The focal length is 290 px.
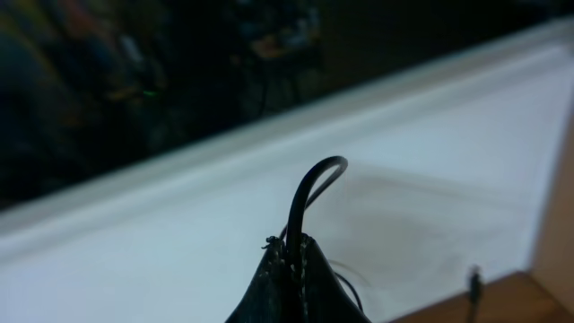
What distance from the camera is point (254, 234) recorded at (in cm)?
32.5

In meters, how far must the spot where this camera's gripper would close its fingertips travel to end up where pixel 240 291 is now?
0.304

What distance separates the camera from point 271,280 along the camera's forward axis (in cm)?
7.1

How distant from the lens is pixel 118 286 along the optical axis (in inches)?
12.49

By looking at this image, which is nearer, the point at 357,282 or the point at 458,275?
the point at 357,282

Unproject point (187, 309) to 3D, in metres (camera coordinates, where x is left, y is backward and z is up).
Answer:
(0.119, -0.357, -0.184)

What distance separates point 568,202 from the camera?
371 millimetres

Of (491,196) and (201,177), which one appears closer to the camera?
(201,177)

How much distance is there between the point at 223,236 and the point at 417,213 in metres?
0.242

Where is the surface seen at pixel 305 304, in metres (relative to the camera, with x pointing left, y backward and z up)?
(-0.004, -0.060, -0.030)

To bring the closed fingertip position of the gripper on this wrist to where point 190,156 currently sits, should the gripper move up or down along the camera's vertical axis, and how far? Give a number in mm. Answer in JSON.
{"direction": "up", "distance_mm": 39}

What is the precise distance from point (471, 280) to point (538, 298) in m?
0.090

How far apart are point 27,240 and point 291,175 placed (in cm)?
26.0

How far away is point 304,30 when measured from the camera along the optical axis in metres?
0.324

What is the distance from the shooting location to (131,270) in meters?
0.311

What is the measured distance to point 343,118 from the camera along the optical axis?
0.289 metres

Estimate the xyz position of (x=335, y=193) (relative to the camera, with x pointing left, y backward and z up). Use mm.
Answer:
(-57, -323, -37)

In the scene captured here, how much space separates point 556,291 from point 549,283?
0.012 m

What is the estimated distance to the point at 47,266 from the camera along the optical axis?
286 mm

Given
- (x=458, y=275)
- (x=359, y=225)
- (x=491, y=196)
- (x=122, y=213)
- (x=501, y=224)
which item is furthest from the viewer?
(x=458, y=275)

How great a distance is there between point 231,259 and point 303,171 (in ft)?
0.444

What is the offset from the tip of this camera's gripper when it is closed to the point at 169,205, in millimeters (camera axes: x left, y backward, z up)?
(113, -190, -9)

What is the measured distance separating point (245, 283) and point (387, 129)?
249 mm

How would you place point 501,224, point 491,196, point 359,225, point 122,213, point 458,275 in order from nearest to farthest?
point 122,213
point 359,225
point 491,196
point 501,224
point 458,275

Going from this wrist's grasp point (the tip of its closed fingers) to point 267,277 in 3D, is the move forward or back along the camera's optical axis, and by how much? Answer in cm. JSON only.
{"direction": "back", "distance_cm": 2.2}

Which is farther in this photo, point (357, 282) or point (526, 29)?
point (357, 282)

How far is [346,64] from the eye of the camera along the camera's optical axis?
0.319m
